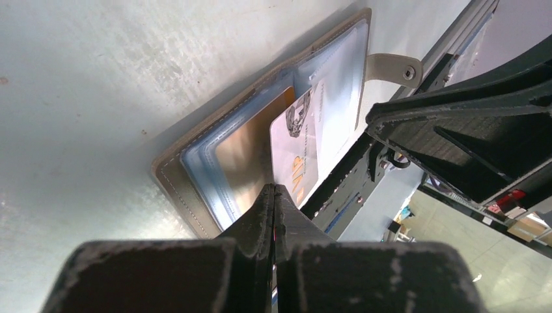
The correct sideways move for the gripper to avoid the tan-orange credit card at (244, 156) is to the right.
The translation of the tan-orange credit card at (244, 156) that puts it where the thin card at (292, 127) is, in camera coordinates, is 25 mm right, 15 mm up and 5 mm forward.
